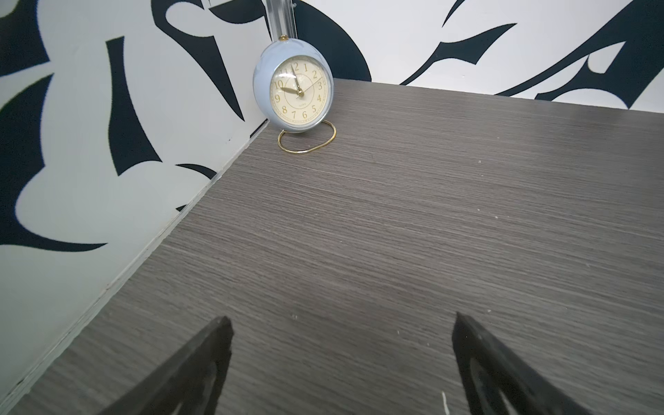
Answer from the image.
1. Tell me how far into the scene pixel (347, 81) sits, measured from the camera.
415 mm
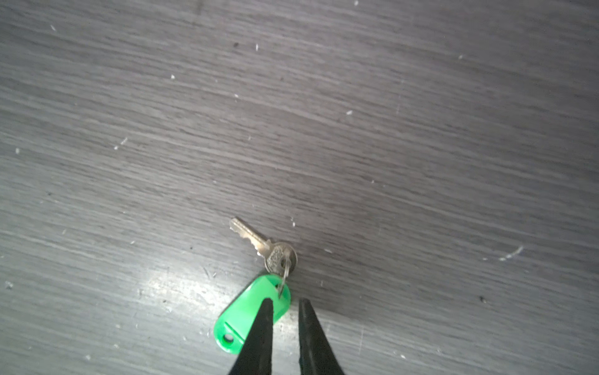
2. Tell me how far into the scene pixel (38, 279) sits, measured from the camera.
117 mm
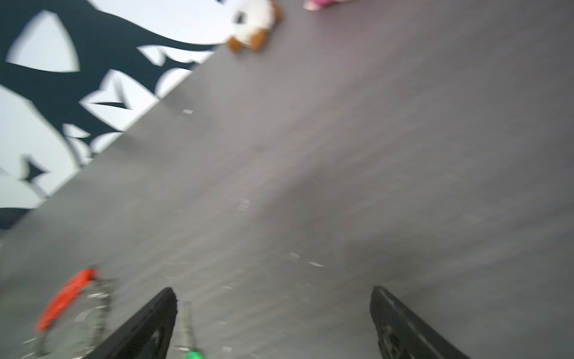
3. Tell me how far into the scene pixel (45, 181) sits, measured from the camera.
523 mm
